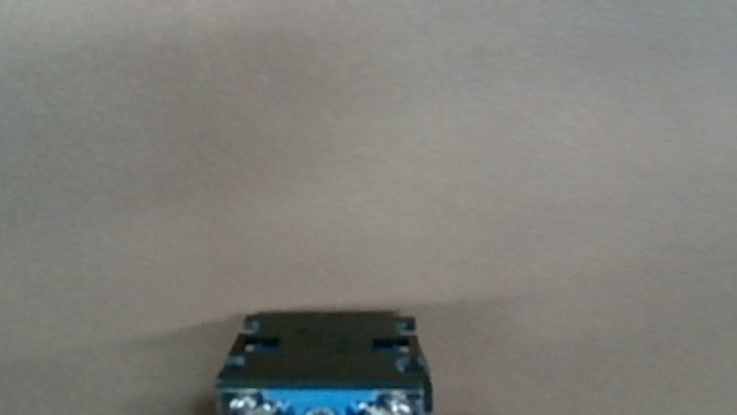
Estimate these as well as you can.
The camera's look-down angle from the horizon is 73 degrees.
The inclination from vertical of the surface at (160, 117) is 90 degrees.
